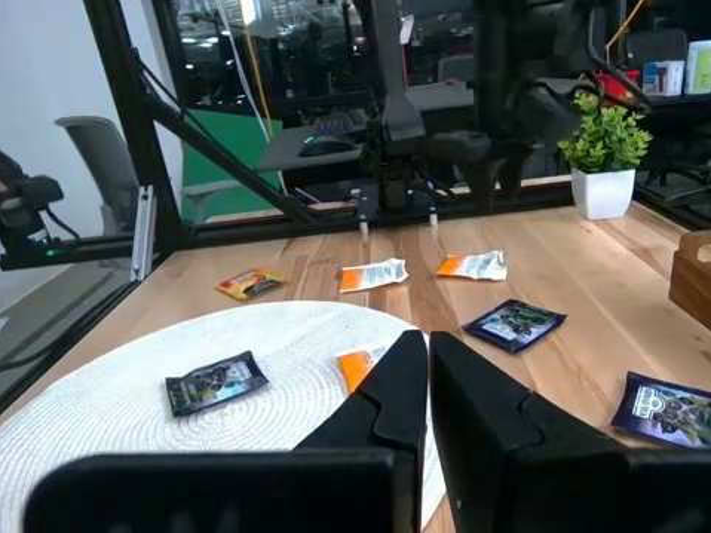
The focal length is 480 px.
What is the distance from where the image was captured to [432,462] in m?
0.298

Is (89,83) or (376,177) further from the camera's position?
(89,83)

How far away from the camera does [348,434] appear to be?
0.061 m

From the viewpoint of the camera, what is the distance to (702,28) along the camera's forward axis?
3.290 meters

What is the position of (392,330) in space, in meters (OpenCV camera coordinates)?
(0.036, 0.060, 0.455)

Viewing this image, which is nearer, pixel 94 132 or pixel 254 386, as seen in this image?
pixel 254 386

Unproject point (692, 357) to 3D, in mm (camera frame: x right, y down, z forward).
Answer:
(261, 70, 354)

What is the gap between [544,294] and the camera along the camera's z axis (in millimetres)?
480

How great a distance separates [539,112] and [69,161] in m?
2.910

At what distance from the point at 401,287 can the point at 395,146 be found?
0.792ft

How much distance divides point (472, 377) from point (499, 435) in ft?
0.060

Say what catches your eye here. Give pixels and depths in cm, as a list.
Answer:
- potted plant [601,147]: 60.5 cm

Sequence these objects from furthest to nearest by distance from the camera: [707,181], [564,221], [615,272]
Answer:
[707,181] > [564,221] > [615,272]

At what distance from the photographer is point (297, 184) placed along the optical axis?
104.8cm

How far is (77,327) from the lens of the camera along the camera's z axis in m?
0.561

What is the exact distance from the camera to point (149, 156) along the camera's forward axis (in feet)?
2.363

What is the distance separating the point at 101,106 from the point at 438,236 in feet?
9.565

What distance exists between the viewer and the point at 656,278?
47.4 cm
